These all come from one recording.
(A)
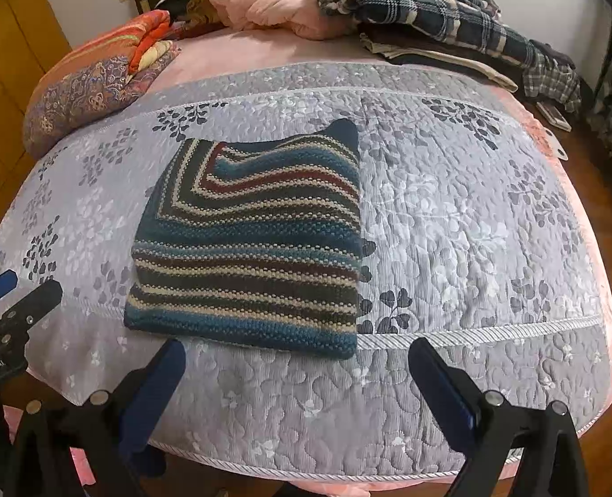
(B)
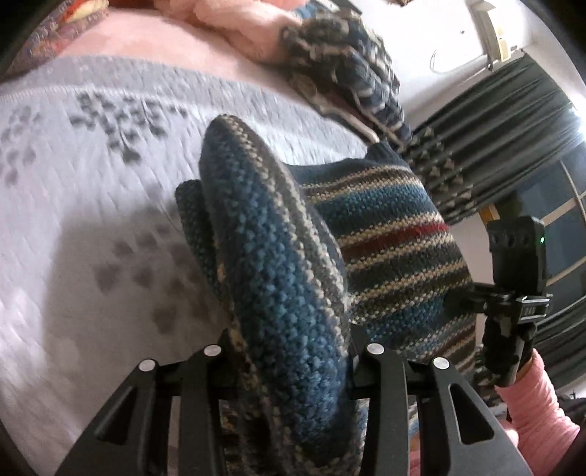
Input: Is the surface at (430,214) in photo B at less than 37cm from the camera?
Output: Yep.
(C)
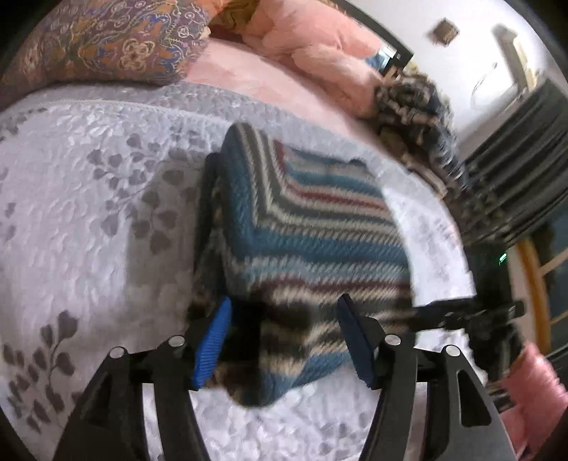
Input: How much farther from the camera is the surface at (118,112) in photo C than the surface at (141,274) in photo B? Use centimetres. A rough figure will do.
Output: 6
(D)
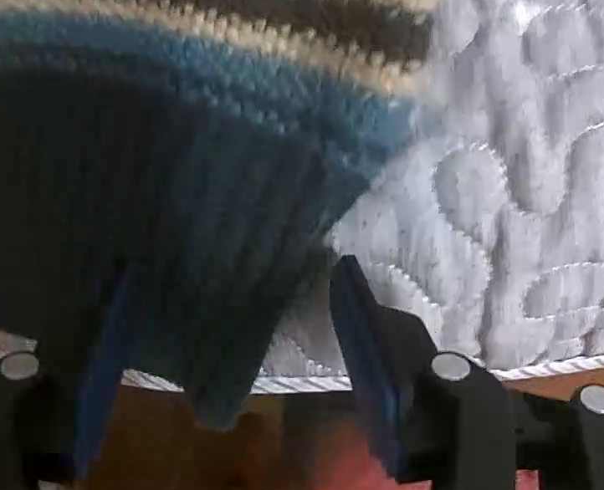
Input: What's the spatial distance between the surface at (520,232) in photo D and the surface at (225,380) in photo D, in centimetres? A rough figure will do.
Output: 9
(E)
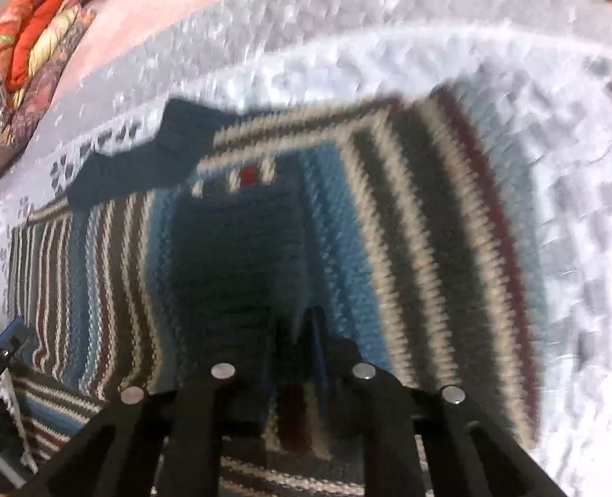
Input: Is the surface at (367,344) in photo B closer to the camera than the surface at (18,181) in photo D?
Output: Yep.
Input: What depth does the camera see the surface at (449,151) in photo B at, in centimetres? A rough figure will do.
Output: 176
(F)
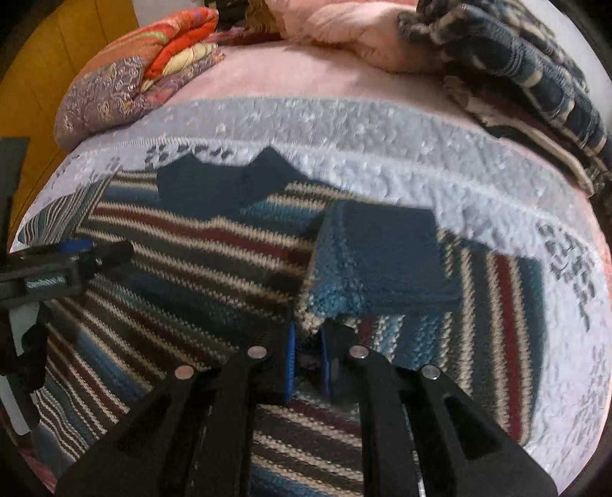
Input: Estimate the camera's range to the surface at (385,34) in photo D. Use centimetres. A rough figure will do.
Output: 10
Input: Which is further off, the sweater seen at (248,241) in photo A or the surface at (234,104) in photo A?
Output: surface at (234,104) in photo A
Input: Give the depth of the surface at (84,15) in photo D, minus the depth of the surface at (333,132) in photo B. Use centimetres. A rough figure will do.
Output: -45
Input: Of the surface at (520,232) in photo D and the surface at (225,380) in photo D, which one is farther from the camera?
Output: surface at (225,380) in photo D
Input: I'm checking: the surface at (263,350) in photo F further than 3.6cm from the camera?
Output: Yep.
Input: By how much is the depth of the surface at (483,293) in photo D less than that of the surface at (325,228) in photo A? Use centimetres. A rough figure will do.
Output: 13
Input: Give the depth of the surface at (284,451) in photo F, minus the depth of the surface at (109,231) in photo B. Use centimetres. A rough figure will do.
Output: -4
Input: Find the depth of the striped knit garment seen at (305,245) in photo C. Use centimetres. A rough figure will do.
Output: 18
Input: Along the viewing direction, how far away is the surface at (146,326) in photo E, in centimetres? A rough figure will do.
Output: 15
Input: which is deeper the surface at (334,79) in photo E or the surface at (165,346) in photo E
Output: surface at (334,79) in photo E
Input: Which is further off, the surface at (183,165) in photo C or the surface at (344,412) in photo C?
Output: surface at (183,165) in photo C
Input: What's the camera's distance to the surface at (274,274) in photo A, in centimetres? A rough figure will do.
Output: 25
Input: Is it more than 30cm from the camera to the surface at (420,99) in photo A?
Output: Yep.
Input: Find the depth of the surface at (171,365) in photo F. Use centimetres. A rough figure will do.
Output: 15
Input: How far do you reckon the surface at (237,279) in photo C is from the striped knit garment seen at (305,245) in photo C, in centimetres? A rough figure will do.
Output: 7
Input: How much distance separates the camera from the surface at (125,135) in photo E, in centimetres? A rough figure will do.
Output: 23
